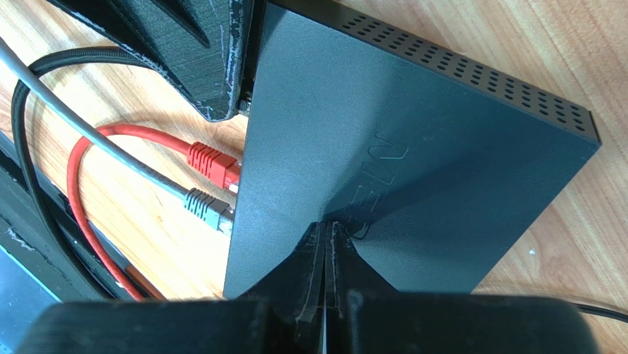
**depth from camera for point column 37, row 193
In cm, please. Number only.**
29.2

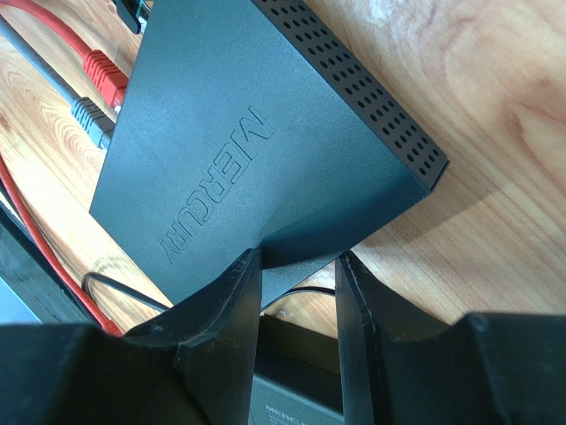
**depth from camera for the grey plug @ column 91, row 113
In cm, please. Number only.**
18.6

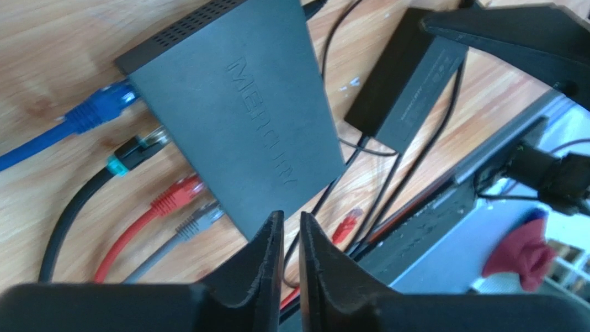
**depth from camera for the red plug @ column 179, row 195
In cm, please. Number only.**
21.8

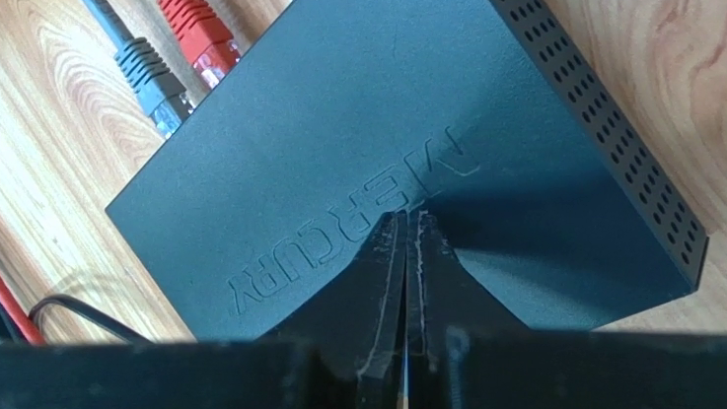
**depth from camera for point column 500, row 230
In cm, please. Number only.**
14.0

